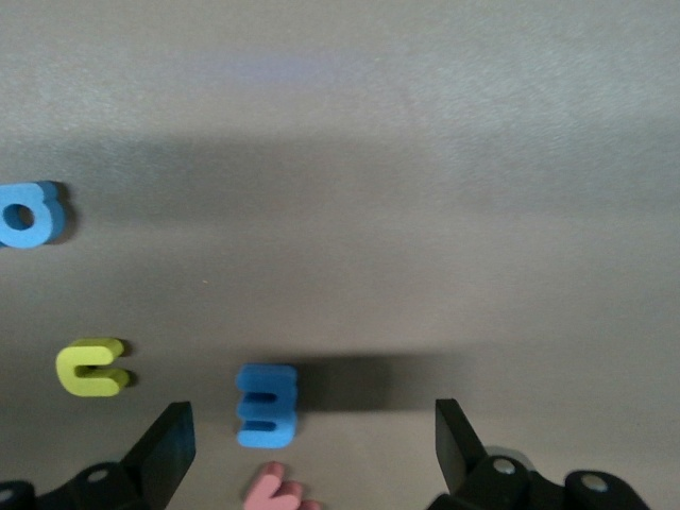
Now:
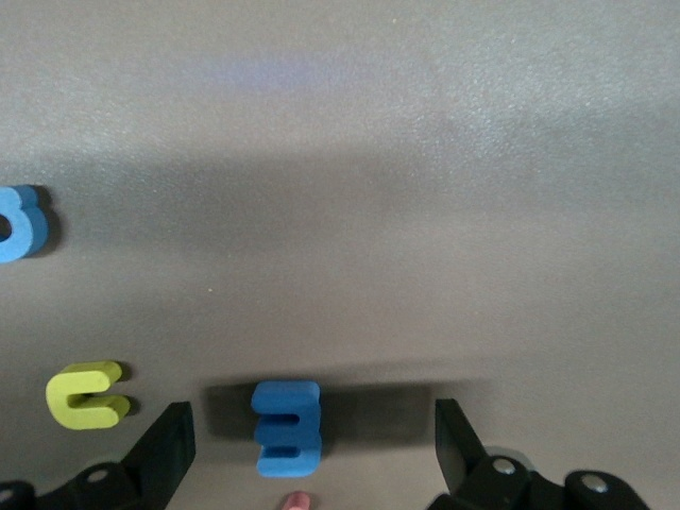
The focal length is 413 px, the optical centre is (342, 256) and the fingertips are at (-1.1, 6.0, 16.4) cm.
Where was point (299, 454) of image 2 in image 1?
[275, 428]
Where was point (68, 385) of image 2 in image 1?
[76, 357]
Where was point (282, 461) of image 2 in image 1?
[260, 434]
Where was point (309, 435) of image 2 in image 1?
[286, 412]
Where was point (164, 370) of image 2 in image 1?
[160, 348]
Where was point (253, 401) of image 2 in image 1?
[237, 380]
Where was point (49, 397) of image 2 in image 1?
[58, 367]
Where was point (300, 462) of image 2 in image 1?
[276, 436]
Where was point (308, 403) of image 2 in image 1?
[287, 385]
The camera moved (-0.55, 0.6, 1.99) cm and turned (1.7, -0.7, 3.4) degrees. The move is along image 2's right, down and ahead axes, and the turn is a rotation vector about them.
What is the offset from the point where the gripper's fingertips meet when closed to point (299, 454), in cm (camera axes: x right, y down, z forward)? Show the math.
Same point in image 1: (275, 428)
Lens distortion: small
Corrected for the turn = (275, 428) rotated by (-1.7, 0.7, -3.4) degrees = (290, 446)
Parallax in x = 290 - 299 = -9 px, too small to triangulate
Depth by eye: about 15.1 cm
Right of the camera = (x - centre x) * depth / focal length = (299 - 342) * 15.1 / 413 = -1.6 cm
Down from the camera = (y - centre y) * depth / focal length = (454 - 256) * 15.1 / 413 = 7.2 cm
From the fingertips = (right, down, depth) - fingertips = (-1.6, 7.2, 15.1) - (-1.1, 6.0, 16.4) = (-0.5, 1.2, -1.3) cm
Would closing now pinch that exact spot? maybe
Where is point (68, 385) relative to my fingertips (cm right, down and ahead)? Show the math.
Same point in image 1: (76, 357)
Lens distortion: small
Corrected for the turn = (76, 357) rotated by (-1.7, 0.7, -3.4) degrees = (88, 385)
Parallax in x = 88 - 68 = 20 px
Pixels from centre = 88 - 342 = -254 px
Depth = (focal length * move right - pixels from centre * move ahead) / parallax = (413 * (-0.55) - (-254) * 1.99) / 20 = (-227.15 - (-505.46)) / 20 = 278.31 / 20 = 13.9 cm
Right of the camera: about -9.4 cm
Down from the camera: about 4.4 cm
From the fingertips = (right, down, depth) - fingertips = (-9.4, 4.4, 13.9) - (-1.1, 6.0, 16.4) = (-8.3, -1.6, -2.5) cm
Would closing now pinch that exact spot? no
